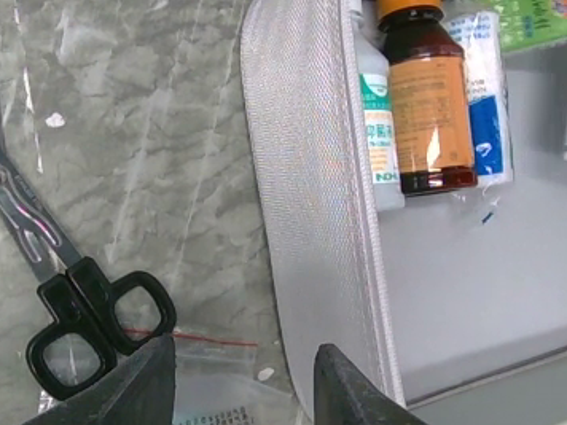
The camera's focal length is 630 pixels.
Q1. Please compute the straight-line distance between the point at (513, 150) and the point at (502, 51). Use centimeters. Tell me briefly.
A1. 5.5 cm

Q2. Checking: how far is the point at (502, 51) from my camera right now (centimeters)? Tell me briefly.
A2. The camera is 33.5 cm from the point at (502, 51).

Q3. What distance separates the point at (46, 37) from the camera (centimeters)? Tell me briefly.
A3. Its depth is about 25.4 cm.

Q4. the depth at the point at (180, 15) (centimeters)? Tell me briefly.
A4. 28.1 cm, roughly.

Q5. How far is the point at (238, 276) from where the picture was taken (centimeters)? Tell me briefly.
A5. It's 28.2 cm away.

